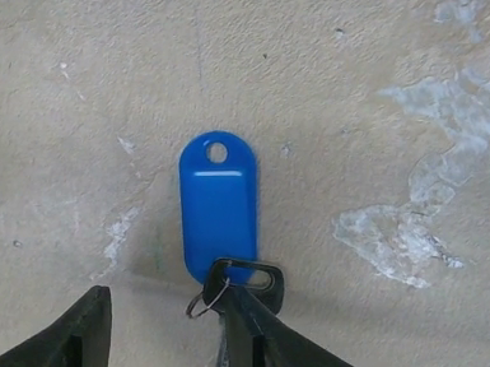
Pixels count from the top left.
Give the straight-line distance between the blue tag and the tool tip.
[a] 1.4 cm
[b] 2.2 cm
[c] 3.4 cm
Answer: c
